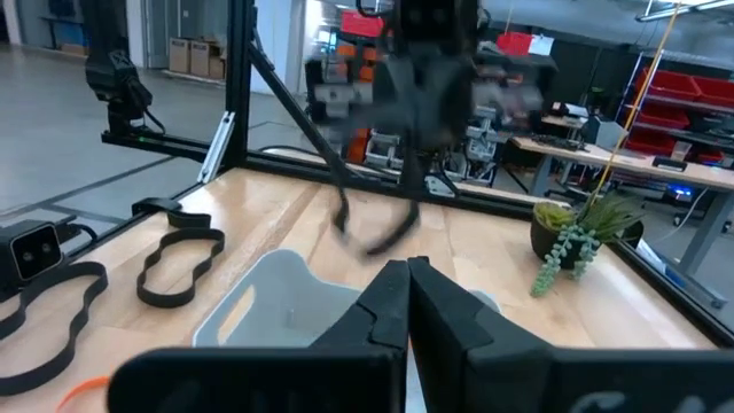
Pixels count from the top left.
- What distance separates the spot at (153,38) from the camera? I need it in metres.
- 4.599 metres
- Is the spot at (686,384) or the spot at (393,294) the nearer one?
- The spot at (686,384)
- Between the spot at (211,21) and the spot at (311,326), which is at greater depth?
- The spot at (211,21)
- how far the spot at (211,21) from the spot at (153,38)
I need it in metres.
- 0.758 metres
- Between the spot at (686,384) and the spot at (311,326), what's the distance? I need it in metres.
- 0.321 metres
